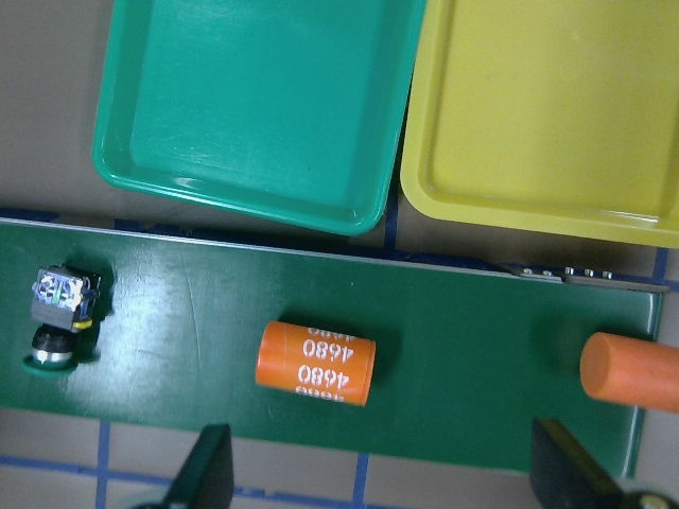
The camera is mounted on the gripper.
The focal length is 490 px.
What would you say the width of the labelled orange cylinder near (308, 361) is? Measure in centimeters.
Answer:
The labelled orange cylinder near (308, 361): about 5cm.
